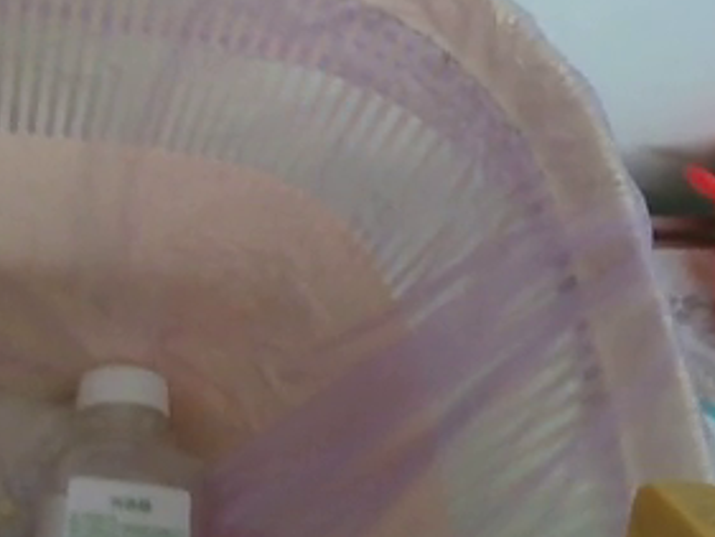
The point at column 36, row 367 is less than 0.92 meters from camera, true? (Y/N) Y
Say the depth of the point at column 77, row 431. Round it. 0.42 meters
The point at column 561, row 181 and the point at column 258, row 202: distance? Round it. 0.11 meters
I want to know how far the point at column 561, row 181 is from the camera. Round it. 0.24 meters
What's the depth to the point at column 563, row 418? Round it. 0.24 meters
Is the point at column 258, row 202 more than 0.58 meters from where the picture was taken? (Y/N) N
From the viewpoint of this shot, is the point at column 301, row 375 under 0.18 meters away? (Y/N) N
Compute the depth of the point at column 250, row 281 in camera coordinates. Round it. 0.35 meters
